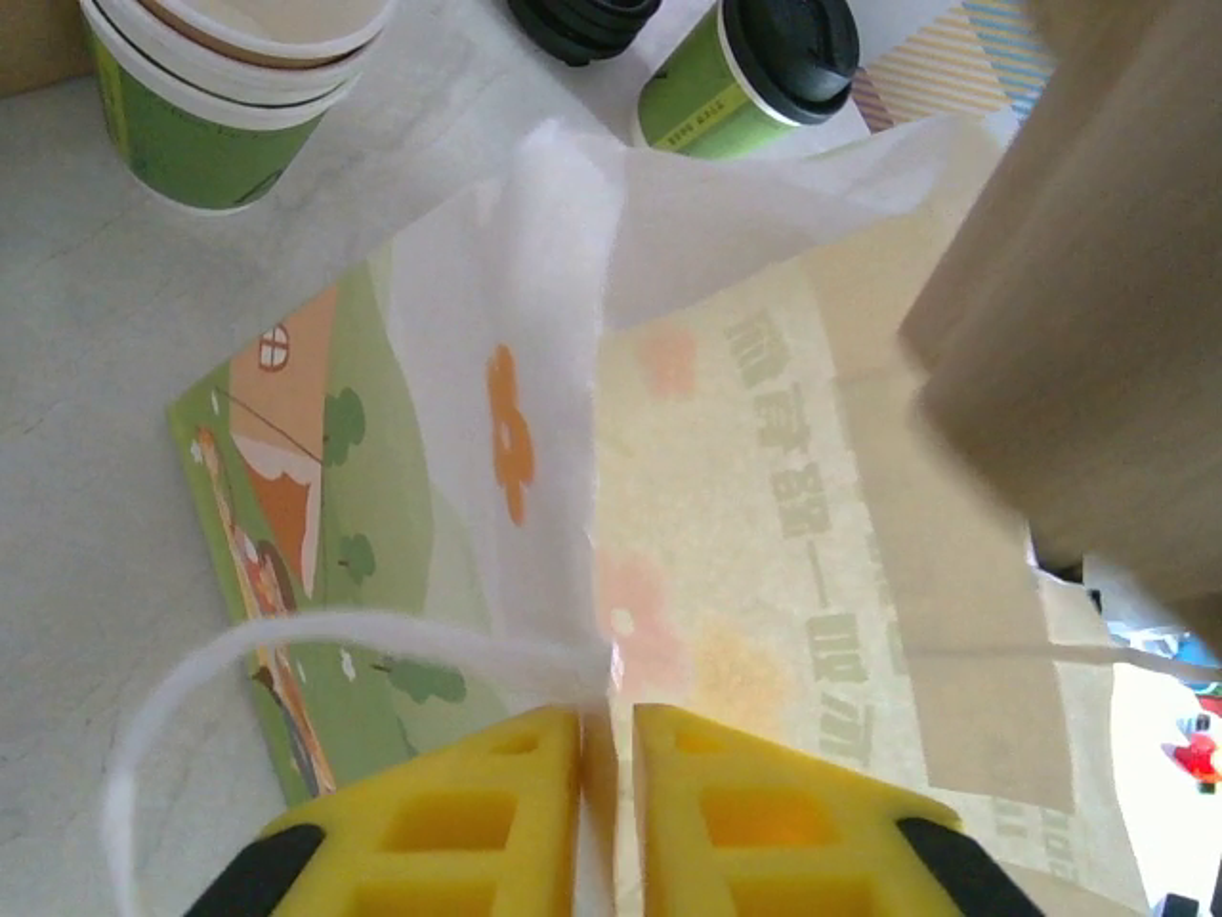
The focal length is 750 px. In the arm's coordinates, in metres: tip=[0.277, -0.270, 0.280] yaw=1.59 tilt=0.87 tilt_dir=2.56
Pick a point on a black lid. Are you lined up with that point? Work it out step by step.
Black lid: at (795, 48)
Spot straight below the gripper: (255, 670)
Gap right in the image ≈ 0.198 m
Gap up in the image ≈ 0.292 m
Image right, in the arm's axes = (cos(yaw), sin(yaw)) = (cos(1.59), sin(1.59)) = (-0.019, 1.000)
Image up, in the arm's axes = (-sin(yaw), cos(yaw)) = (-1.000, -0.019)
Move = gap right × image right + gap up × image up = 0.198 × (-0.019, 1.000) + 0.292 × (-1.000, -0.019) = (-0.296, 0.192) m
New position = tip + move = (0.277, -0.270) + (-0.296, 0.192) = (-0.019, -0.078) m
Distance to move = √((-0.296)² + 0.192²) = 0.353 m
Lined up (within 0.02 m)? 0.353 ≥ 0.02, so no
